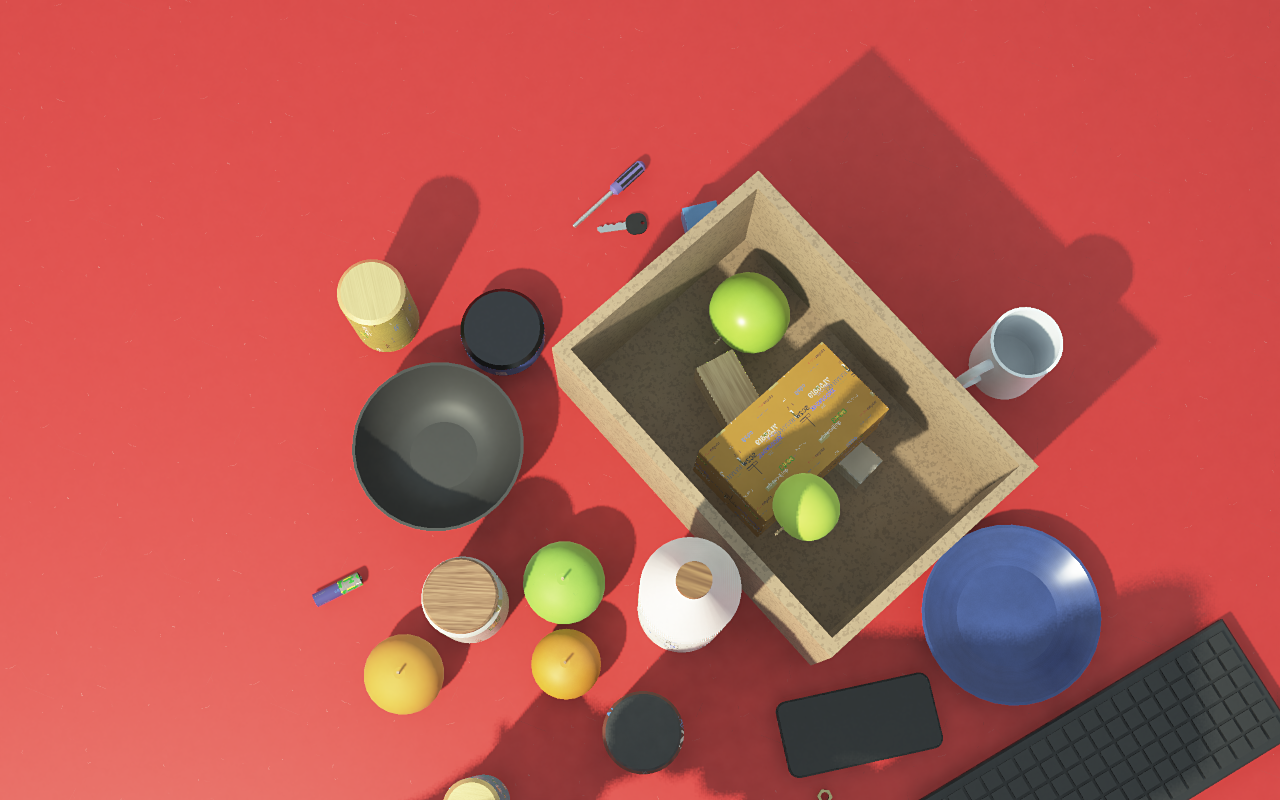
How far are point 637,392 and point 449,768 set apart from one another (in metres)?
0.42

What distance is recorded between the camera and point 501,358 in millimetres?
1682

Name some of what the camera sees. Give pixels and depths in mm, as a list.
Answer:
- screwdriver (616, 187): 1742 mm
- plate (1011, 615): 1666 mm

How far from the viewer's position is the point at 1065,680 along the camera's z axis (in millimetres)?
1637

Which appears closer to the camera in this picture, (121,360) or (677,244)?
(677,244)

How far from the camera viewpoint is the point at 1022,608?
1.67 meters

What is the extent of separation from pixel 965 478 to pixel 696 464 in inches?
11.37

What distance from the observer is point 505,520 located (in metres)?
1.69

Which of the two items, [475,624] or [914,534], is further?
[914,534]

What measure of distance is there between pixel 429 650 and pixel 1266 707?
82.0cm

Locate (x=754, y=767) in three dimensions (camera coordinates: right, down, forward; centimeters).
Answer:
(11.2, 36.1, 163.9)

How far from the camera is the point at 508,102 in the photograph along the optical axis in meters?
1.77

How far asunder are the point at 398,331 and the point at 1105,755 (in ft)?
2.65

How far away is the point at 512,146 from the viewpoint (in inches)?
69.41

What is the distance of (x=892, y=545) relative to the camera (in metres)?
1.68

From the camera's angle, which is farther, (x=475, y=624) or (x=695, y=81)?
(x=695, y=81)

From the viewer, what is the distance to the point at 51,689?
1647mm

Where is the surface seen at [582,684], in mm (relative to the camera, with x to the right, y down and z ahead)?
(-55, 273, 1601)
